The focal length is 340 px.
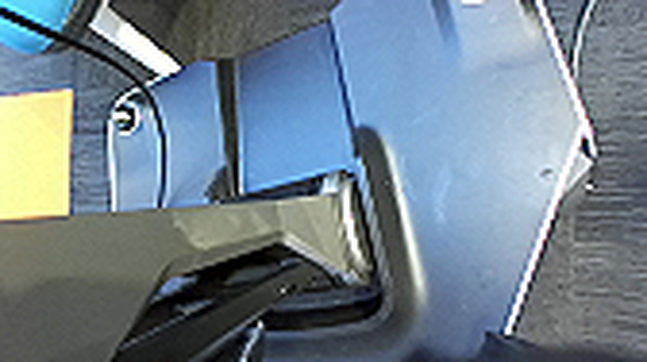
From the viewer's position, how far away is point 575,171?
1.137 ft

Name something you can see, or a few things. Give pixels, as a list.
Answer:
- turquoise sofa (36, 17)

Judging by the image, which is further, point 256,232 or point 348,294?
point 348,294

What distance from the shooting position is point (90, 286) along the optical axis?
11.6 cm

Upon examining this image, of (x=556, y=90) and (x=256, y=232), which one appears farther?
(x=556, y=90)

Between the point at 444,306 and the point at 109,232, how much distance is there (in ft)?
1.14

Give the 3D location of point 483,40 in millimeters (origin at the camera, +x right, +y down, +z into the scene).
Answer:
(197, -167, 390)

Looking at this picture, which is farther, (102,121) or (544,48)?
(102,121)

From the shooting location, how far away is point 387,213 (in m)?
0.40

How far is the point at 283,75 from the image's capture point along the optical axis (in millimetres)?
529

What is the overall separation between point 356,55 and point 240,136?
0.700 feet

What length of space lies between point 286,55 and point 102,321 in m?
0.49

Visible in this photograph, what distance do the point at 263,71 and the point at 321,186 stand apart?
27.9cm

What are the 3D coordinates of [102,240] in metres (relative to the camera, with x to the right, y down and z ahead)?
(-0.078, 0.021, 0.123)

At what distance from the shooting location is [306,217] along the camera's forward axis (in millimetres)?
285

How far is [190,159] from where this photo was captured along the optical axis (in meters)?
0.52

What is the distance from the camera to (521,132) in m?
0.36

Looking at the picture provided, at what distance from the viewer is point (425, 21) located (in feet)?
1.37
